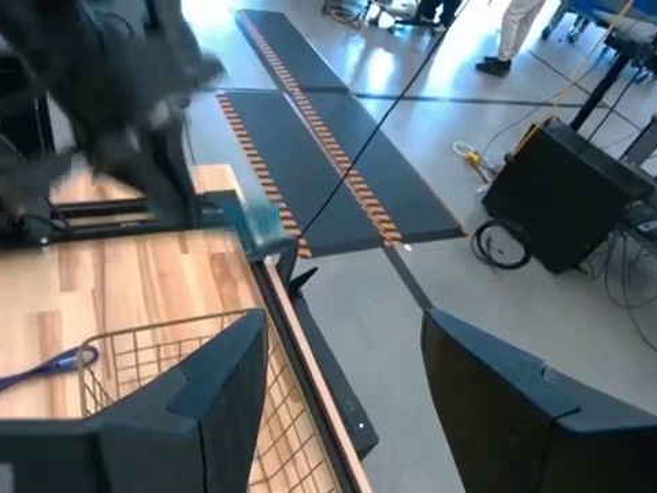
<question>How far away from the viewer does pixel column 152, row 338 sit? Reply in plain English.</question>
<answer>Looking through the camera, pixel column 152, row 338 is about 62.3 centimeters away.</answer>
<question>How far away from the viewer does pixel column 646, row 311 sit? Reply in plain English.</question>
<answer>Looking through the camera, pixel column 646, row 311 is about 242.6 centimeters away.</answer>
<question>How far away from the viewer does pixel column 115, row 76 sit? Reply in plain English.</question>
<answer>Looking through the camera, pixel column 115, row 76 is about 27.6 centimeters away.</answer>
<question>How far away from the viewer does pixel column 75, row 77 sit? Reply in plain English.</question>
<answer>Looking through the camera, pixel column 75, row 77 is about 27.5 centimeters away.</answer>
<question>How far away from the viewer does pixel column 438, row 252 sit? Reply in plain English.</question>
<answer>Looking through the camera, pixel column 438, row 252 is about 229.3 centimeters away.</answer>
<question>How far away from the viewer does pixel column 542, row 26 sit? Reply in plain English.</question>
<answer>Looking through the camera, pixel column 542, row 26 is about 561.3 centimeters away.</answer>
